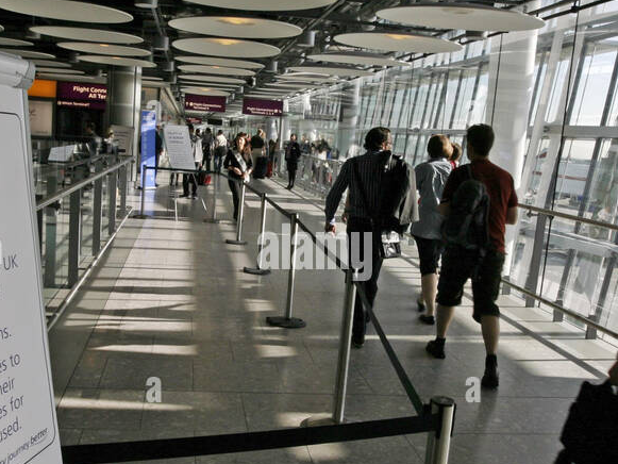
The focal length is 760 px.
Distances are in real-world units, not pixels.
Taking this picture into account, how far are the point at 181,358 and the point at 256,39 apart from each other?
30.6 ft

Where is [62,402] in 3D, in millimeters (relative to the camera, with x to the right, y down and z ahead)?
(-1731, 1202, 5220)

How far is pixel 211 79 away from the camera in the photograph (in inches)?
1367

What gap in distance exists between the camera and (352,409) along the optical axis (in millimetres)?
5588

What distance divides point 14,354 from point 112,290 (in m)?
7.25

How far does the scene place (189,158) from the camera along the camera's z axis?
20517 millimetres

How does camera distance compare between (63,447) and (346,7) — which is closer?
(63,447)

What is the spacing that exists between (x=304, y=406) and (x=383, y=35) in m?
8.63

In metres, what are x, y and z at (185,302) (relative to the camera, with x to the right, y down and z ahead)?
(-1.42, 0.82, 8.64)

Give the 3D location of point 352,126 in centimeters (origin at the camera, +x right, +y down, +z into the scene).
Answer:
(236, -564, 4173)

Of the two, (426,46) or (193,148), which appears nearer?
(426,46)

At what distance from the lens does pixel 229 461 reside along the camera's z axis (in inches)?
176

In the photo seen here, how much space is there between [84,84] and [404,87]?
17.8 metres

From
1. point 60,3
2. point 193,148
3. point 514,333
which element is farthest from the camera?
point 193,148

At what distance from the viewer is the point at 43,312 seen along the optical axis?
2.04 meters

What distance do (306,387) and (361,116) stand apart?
35875 mm

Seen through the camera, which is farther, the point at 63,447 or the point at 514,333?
the point at 514,333

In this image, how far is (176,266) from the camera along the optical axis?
35.5 feet

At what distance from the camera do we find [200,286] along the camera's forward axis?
957cm

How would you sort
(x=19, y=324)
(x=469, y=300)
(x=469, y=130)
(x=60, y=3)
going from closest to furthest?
(x=19, y=324) → (x=469, y=130) → (x=469, y=300) → (x=60, y=3)

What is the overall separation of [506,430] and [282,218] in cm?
1190

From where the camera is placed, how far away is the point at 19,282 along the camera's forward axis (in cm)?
199

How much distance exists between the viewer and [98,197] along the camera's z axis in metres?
9.87
